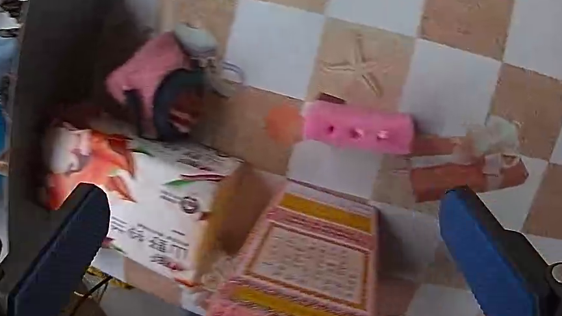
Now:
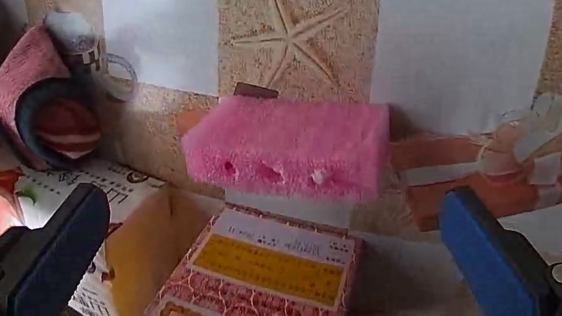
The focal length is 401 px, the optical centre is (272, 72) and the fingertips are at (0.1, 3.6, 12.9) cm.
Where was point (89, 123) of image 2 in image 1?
[196, 109]
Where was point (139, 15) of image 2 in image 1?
[260, 41]
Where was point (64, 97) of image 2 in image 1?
[190, 85]
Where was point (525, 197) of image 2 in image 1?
[479, 182]
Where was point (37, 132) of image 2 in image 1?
[168, 105]
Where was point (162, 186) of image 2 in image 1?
[242, 162]
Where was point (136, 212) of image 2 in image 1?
[232, 173]
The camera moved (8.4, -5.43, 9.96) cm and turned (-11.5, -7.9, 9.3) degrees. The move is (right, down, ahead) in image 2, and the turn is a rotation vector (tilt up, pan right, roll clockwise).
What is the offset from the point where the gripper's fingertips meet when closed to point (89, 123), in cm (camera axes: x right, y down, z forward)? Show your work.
Match in image 1: (196, 109)
Lens distortion: too large to triangulate
Estimated depth ≈ 20.1 cm
Right of the camera ≈ -9.9 cm
Down from the camera ≈ 2.8 cm
From the fingertips = (right, down, depth) - fingertips = (-9.9, 2.8, 20.1) - (0.1, 3.6, 12.9) = (-10.0, -0.8, 7.2) cm
Would the fingertips close on that exact spot? no
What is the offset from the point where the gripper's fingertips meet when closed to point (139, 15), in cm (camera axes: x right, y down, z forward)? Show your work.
Match in image 1: (260, 41)
Lens distortion: small
Corrected for the turn = (260, 41) rotated by (11.5, 7.9, -9.3) degrees = (304, -45)
Parallax in x = 304 - 139 = 165 px
Pixels from centre = 304 - 272 = 32 px
Depth = (focal length * move right - pixels from centre * move ahead) / parallax = (401 * 8.4 - 32 * 9.96) / 165 = (3368.4 - 318.72) / 165 = 3049.68 / 165 = 18.5 cm
Right of the camera ≈ -6.4 cm
Down from the camera ≈ -2.7 cm
From the fingertips = (right, down, depth) - fingertips = (-6.4, -2.7, 18.5) - (0.1, 3.6, 12.9) = (-6.5, -6.3, 5.6) cm
Would the fingertips close on that exact spot? no
